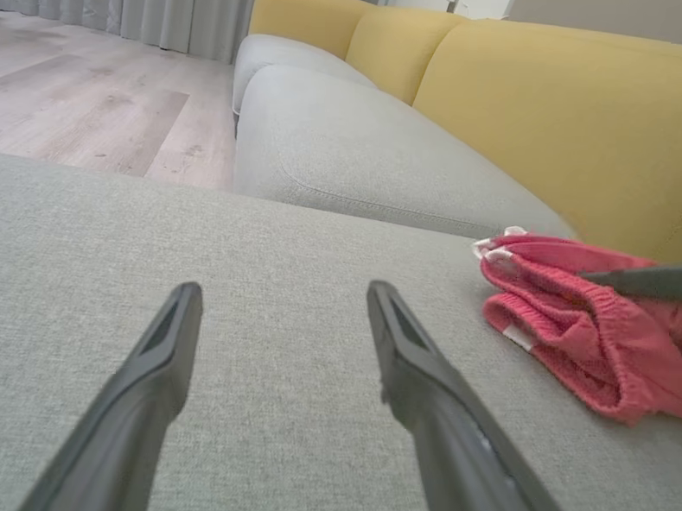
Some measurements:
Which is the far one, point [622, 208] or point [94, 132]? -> Point [94, 132].
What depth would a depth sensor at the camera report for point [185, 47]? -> 302.2 cm.
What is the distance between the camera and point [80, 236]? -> 25.2 cm.
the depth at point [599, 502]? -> 21.1 cm.
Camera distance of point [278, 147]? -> 69.9 cm.
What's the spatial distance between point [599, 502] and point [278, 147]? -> 61.5 cm.
